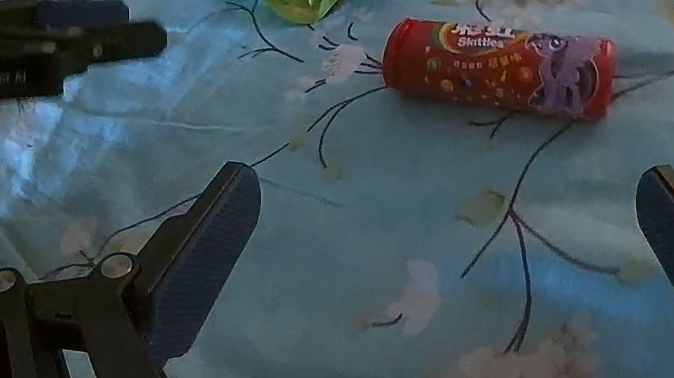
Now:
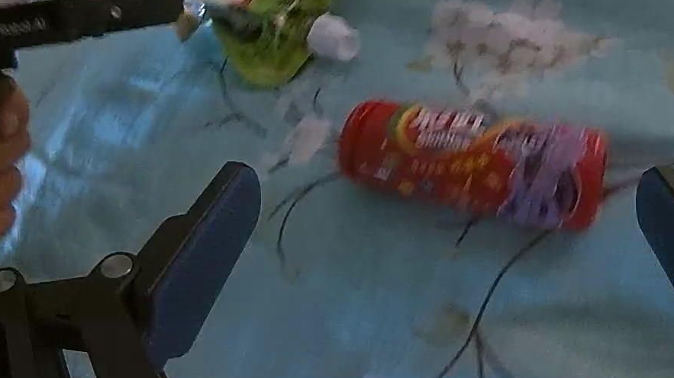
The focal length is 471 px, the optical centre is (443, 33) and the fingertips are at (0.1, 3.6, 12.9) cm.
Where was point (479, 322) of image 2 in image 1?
[514, 202]
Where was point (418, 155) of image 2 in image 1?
[459, 55]
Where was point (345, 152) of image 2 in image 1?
[390, 58]
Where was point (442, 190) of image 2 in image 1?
[481, 84]
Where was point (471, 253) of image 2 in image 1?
[502, 145]
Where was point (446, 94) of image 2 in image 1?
[471, 22]
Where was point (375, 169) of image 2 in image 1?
[418, 71]
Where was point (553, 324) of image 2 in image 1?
[580, 199]
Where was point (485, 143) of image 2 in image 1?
[518, 43]
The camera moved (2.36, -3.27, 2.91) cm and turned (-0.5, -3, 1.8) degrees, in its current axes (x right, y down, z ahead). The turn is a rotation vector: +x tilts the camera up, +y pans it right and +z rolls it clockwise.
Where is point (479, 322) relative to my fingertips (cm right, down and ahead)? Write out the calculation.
In image 1: (514, 202)
Lens distortion: too large to triangulate
Estimated depth ≈ 12.5 cm
Right of the camera ≈ 1.1 cm
Down from the camera ≈ 8.9 cm
From the fingertips = (right, down, depth) − fingertips = (1.1, 8.9, 12.5) − (0.1, 3.6, 12.9) = (1.0, 5.3, -0.4) cm
Would closing now pinch that exact spot? no
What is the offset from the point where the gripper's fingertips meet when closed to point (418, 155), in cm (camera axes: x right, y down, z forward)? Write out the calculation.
In image 1: (459, 55)
Lens distortion: small
With the camera's turn undone = (459, 55) rotated by (0.5, 3, -1.8) degrees = (484, 50)
Parallax in y = 50 − 155 = -105 px
Pixels from centre = 50 − 33 = 17 px
Depth = (focal length × move down − pixels from centre × move ahead) / parallax = (471 × (-3.27) − 17 × 2.91) / (-105) = (-1540.17 − 49.47) / (-105) = -1589.64 / (-105) = 15.1 cm
Right of the camera = (x − centre x) × depth / focal length = (418 − 443) × 15.1 / 471 = -0.8 cm
Down from the camera = (y − centre y) × depth / focal length = (155 − 33) × 15.1 / 471 = 3.9 cm
From the fingertips = (right, down, depth) − fingertips = (-0.8, 3.9, 15.1) − (0.1, 3.6, 12.9) = (-0.9, 0.3, 2.2) cm
Would closing now pinch that exact spot? no
